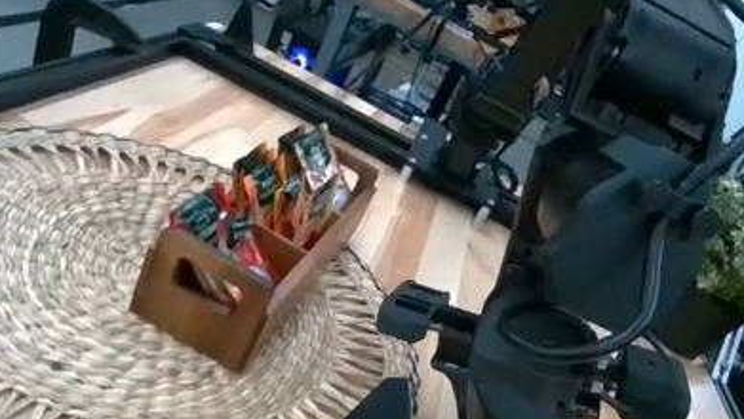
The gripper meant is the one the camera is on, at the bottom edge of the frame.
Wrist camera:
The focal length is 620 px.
Measured at the fingertips, my distance to the brown wooden tray @ [246, 279] is 0.252 m.
